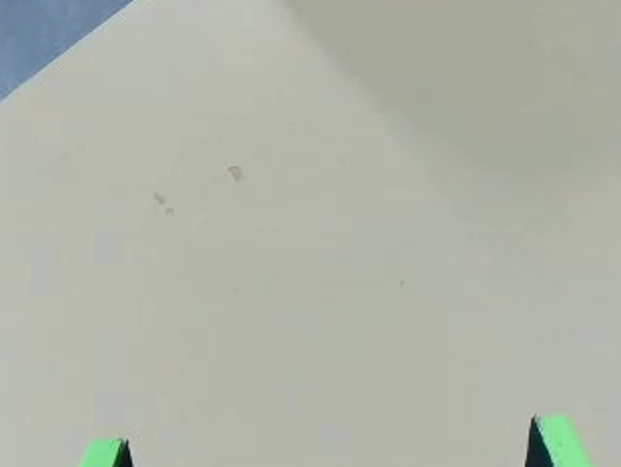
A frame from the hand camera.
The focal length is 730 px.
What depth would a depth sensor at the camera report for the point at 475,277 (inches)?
Roughly 17.6 inches.

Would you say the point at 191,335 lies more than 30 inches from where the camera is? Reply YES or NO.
NO

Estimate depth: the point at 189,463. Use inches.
Approximately 17.7 inches.

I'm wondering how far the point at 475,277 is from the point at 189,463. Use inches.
Around 8.6 inches.

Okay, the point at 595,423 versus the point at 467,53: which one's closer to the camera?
It looks like the point at 595,423 is nearer.

